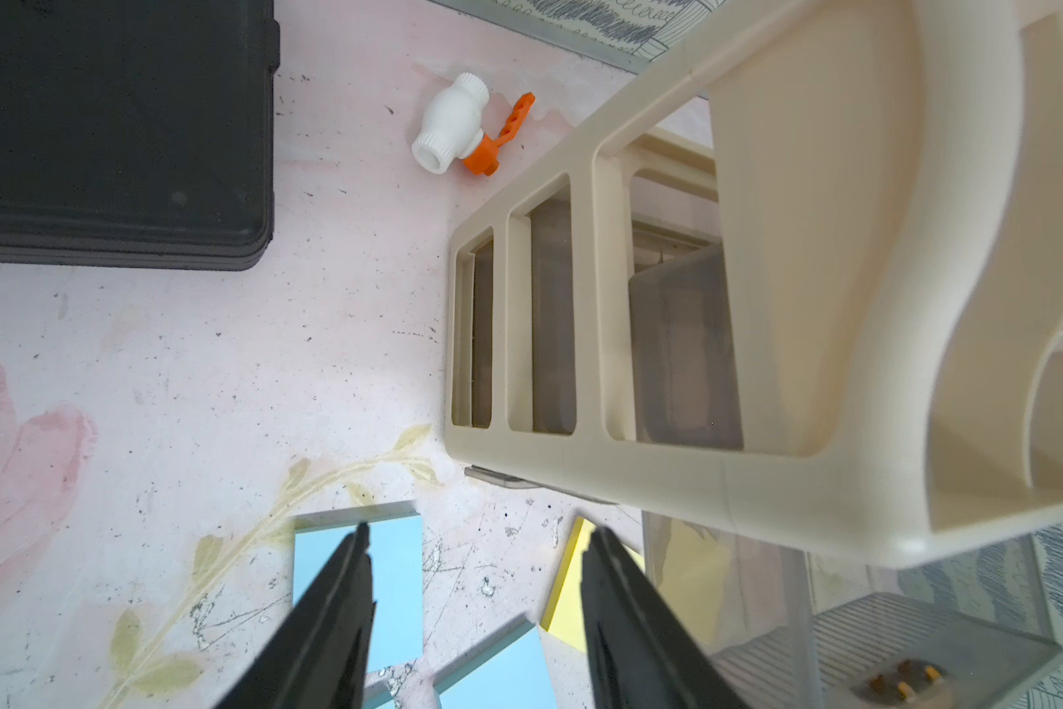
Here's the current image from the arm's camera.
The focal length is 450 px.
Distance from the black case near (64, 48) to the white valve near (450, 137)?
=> roughly 209 mm
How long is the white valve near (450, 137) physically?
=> roughly 76 mm
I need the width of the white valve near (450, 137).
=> roughly 45 mm
